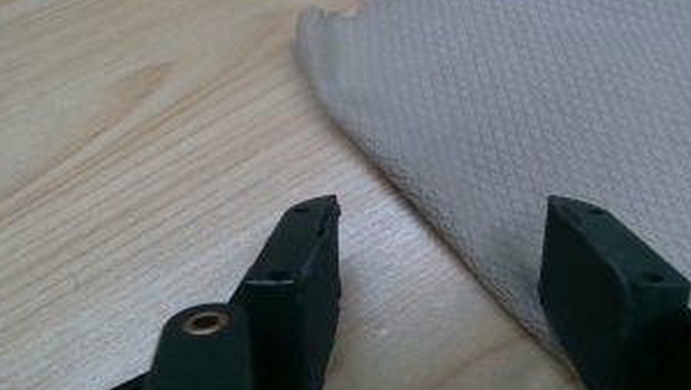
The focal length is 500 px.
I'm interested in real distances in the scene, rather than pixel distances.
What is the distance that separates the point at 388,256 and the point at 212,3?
95 mm

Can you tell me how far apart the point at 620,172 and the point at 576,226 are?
0.164 ft

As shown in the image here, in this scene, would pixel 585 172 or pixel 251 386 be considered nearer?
pixel 251 386

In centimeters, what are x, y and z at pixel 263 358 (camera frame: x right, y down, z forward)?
(-1.1, 2.3, 7.2)

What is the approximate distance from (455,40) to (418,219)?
0.186ft

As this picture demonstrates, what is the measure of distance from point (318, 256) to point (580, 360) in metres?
0.04

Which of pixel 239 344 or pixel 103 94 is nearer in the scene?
pixel 239 344

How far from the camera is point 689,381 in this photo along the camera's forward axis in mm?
60

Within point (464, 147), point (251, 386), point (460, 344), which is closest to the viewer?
point (251, 386)

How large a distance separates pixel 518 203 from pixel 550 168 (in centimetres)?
1.3

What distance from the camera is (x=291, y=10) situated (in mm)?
150

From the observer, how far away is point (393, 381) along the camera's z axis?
0.325 feet

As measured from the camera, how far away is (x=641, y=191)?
0.372ft

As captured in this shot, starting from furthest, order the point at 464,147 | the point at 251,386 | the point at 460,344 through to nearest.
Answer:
the point at 464,147
the point at 460,344
the point at 251,386

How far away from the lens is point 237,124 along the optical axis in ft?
0.43

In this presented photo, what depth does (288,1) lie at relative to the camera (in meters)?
0.15

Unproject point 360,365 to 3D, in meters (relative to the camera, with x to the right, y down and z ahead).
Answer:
(0.003, 0.035, 0.101)

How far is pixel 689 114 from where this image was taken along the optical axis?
0.403 ft

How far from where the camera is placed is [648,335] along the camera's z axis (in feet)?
0.21

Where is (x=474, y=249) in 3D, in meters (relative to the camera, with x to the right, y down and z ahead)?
(0.029, 0.012, 0.110)

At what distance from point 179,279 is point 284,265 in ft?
0.16

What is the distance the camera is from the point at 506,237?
0.11 metres

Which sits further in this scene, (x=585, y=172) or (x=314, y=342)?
(x=585, y=172)
